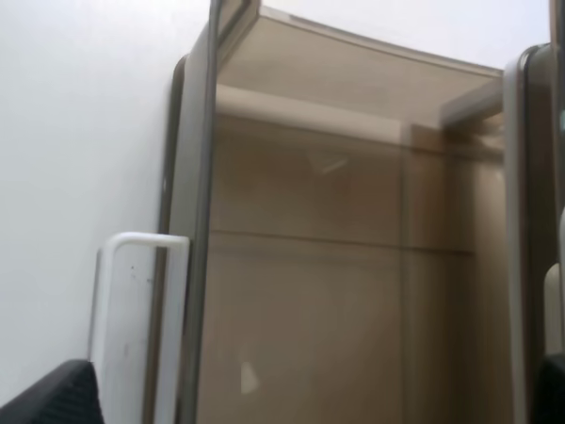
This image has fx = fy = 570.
Query: How much farther forward along the approach axis is the handle located at (128,310) than the fingertips?
Result: 15.8 cm
Query: side-to-side offset of the handle located at (128,310) from fingertips
Result: Left by 9.2 cm
